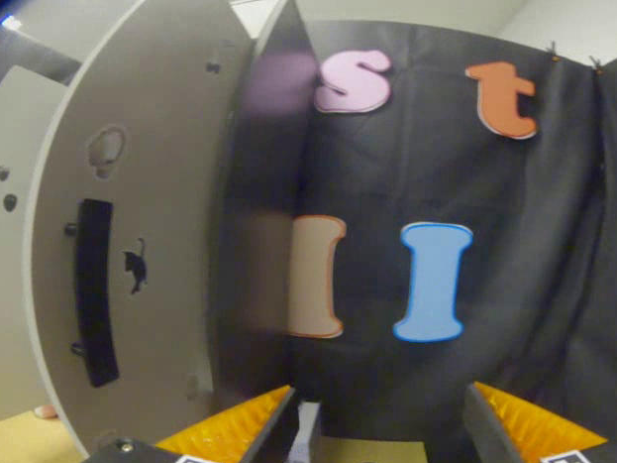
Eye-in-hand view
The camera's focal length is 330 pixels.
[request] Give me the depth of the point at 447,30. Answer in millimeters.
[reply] 693 mm.
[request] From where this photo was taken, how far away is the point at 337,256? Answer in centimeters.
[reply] I'd say 71.8 cm.
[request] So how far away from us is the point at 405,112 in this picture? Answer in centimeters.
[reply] About 69.8 cm from the camera.
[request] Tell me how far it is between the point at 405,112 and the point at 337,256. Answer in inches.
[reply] Looks like 16.8 in.
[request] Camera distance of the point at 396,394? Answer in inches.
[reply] Estimated at 26.8 in.
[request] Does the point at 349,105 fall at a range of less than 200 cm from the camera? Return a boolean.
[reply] True
